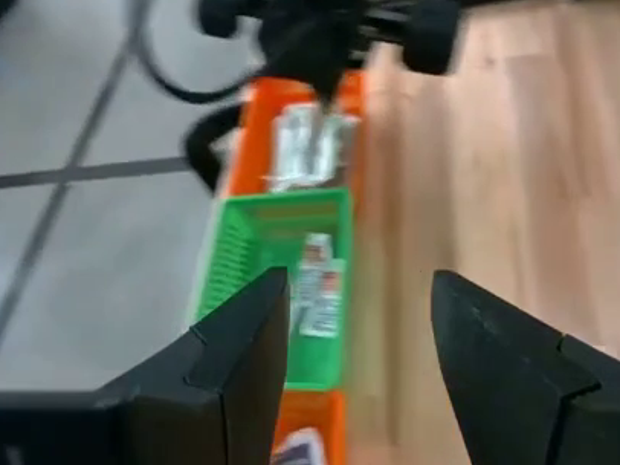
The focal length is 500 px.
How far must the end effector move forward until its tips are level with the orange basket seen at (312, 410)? Approx. 0.163 meters.
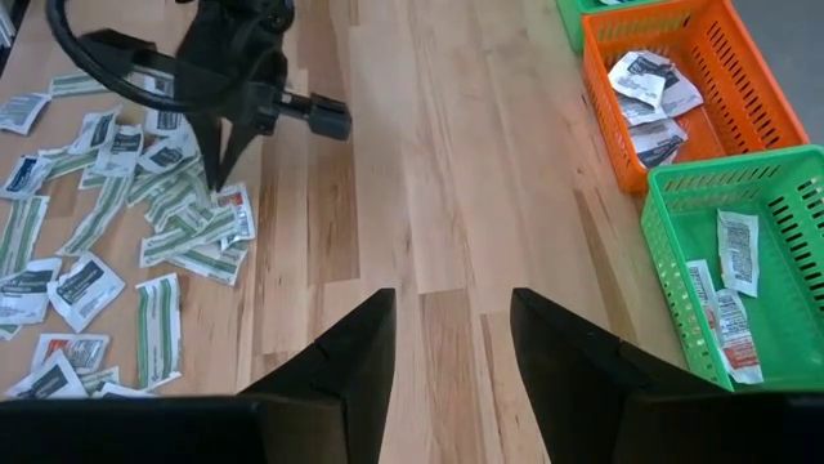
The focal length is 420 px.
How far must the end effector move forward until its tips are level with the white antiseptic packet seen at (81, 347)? Approx. 0.179 meters.
